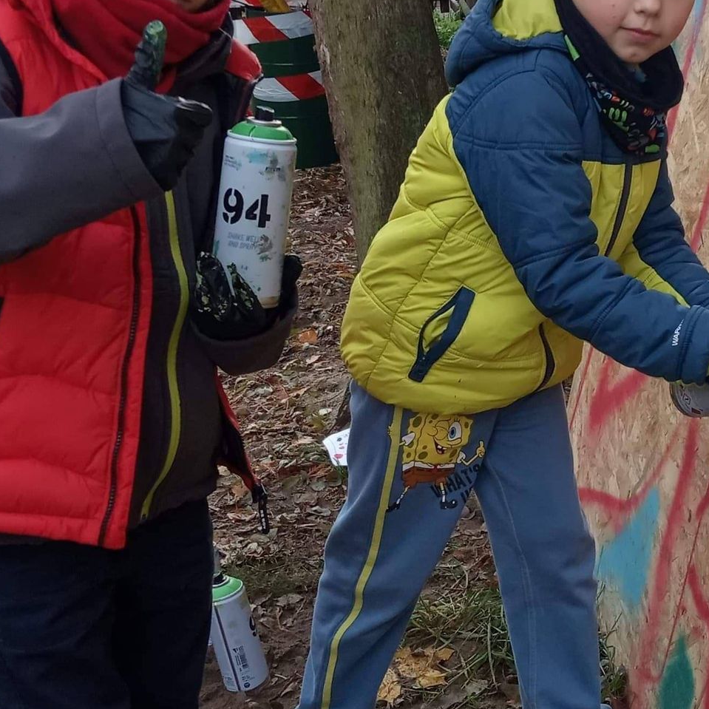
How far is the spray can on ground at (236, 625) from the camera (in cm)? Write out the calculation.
Edges: (216, 573), (253, 690)
Real size ≈ 27.4 cm
Size in pixels = √((253 − 216)² + (690 − 573)²) = 123 px
Focal length ≈ 1490 px
Distance = focal length × real size ÷ size in pixels = 1490 × 27.4 ÷ 123 = 331.9 cm
